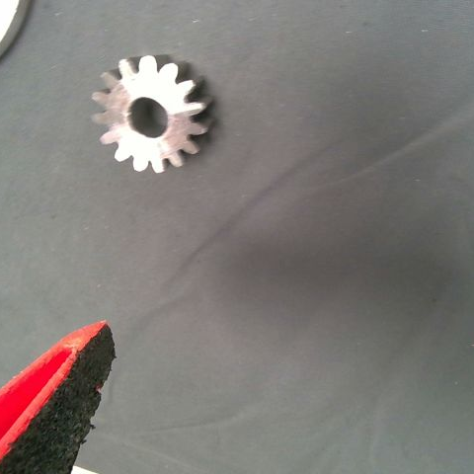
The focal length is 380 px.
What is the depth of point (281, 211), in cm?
17.7
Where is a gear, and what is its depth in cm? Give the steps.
Location: (147, 114)
Endpoints: (115, 141), (190, 80)
Size in pixels = sqrt((190 - 115)**2 + (141 - 80)**2) = 97 px
Actual size ~ 3.6 cm
Distance = focal length * actual size / size in pixels = 380 * 3.6 / 97 = 14.1 cm
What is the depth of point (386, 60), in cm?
14.7
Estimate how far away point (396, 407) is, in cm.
23.4
